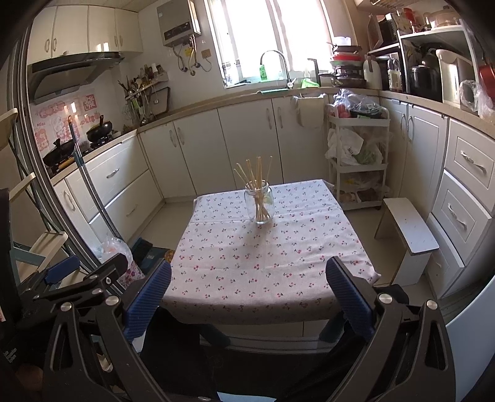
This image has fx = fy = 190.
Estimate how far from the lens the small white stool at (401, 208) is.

approx. 71.3 centimetres

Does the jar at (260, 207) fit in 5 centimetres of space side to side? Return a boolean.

false

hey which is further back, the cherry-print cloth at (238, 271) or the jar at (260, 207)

the jar

